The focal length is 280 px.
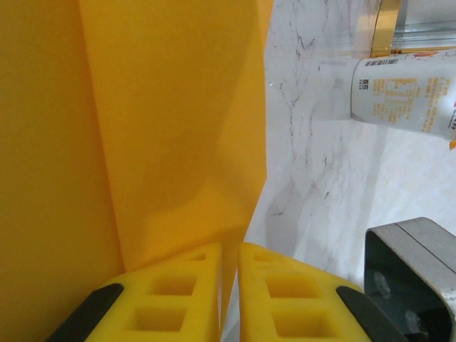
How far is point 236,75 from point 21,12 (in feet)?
0.208

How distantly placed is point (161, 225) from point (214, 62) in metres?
0.051

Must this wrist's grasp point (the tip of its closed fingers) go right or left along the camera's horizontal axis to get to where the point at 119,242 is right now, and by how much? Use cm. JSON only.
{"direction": "left", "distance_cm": 2.7}

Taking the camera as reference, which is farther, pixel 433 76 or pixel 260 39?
pixel 433 76

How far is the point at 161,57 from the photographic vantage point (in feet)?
0.225

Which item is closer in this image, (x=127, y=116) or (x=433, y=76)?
(x=127, y=116)

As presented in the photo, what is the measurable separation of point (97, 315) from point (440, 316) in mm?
91

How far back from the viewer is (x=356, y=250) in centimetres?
64.4

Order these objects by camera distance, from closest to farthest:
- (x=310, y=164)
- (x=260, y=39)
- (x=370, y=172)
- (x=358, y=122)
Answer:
(x=260, y=39) < (x=310, y=164) < (x=358, y=122) < (x=370, y=172)

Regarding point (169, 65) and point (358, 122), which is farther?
point (358, 122)

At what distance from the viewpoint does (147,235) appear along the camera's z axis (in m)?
0.074

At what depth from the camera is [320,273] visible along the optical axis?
70mm

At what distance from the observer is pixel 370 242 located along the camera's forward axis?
4.17 inches

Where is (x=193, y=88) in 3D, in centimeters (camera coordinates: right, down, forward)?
(-1.0, -2.4, 8.0)

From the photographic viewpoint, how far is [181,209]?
83mm

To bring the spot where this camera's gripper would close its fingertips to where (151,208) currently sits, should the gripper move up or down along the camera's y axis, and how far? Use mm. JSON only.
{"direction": "up", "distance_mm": 19}

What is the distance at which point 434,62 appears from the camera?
226 mm

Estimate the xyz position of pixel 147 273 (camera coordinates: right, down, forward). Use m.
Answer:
(-0.020, 0.026, 0.069)

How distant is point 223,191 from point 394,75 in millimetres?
226

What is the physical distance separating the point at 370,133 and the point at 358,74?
247mm

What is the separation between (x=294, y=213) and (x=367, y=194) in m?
0.507

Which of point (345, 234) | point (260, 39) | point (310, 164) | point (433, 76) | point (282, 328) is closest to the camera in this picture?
point (282, 328)

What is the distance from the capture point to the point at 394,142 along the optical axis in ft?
2.099

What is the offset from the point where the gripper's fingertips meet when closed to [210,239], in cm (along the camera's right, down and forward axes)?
(-0.7, -0.6, 0.1)

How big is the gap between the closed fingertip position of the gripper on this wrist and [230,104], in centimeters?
5.2

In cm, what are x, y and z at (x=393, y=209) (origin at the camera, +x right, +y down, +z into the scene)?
(37.7, 9.1, 62.6)

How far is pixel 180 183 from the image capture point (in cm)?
8.2
